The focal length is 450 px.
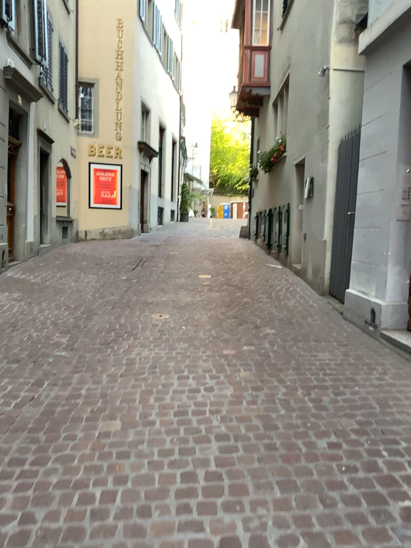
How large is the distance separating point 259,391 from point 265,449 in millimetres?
716

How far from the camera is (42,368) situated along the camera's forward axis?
11.3 ft

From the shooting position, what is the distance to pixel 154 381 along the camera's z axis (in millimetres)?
3229

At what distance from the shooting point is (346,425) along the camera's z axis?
256 cm

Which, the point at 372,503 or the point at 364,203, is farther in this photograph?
the point at 364,203

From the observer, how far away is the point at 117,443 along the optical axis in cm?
240

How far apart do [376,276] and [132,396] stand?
2.62 metres

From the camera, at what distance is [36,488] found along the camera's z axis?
205 cm

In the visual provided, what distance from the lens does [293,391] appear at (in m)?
3.02

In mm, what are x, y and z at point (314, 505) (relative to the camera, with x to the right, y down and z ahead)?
(460, 993, 1899)

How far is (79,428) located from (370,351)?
8.15 ft

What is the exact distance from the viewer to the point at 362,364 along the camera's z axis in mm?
3539

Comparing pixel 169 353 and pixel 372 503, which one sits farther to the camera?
pixel 169 353

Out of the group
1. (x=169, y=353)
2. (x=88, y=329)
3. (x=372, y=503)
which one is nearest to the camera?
(x=372, y=503)

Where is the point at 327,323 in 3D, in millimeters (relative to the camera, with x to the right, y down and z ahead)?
(1289, 580, 4762)

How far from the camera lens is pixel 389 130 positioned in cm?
421

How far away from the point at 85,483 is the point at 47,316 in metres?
2.99

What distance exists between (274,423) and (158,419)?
67 cm

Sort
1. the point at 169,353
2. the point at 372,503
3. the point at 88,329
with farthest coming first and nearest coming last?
the point at 88,329, the point at 169,353, the point at 372,503

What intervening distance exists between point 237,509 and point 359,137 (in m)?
3.98

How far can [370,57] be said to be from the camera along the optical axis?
4488mm

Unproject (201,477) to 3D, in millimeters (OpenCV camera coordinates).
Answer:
(-16, 967, 2096)
